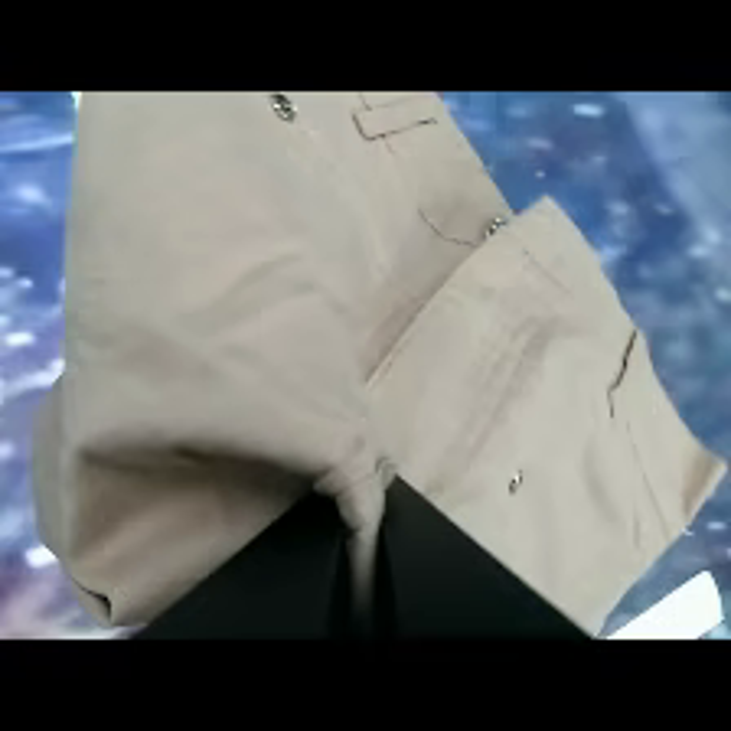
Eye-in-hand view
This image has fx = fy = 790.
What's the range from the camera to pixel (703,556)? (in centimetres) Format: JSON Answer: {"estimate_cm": 32.0}
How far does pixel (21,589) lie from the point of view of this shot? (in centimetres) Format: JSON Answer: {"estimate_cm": 27.6}
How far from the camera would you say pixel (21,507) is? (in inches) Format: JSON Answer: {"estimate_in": 10.8}
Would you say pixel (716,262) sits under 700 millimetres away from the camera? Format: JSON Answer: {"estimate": true}
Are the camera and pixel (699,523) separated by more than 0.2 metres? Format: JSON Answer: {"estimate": true}
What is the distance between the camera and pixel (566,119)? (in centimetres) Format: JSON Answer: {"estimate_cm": 31.0}
